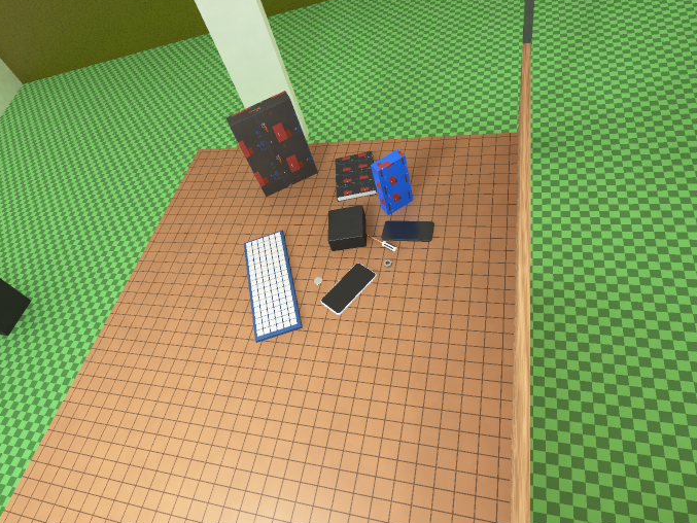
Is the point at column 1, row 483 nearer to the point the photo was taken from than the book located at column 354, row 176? no
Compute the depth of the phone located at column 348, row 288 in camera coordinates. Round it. 131 centimeters
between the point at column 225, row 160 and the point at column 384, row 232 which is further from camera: the point at column 225, row 160
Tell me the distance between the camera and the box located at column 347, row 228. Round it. 139 centimeters
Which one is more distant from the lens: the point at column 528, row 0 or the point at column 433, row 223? the point at column 528, row 0
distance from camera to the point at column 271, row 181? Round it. 158 centimeters
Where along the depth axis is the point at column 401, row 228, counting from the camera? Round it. 140 centimeters
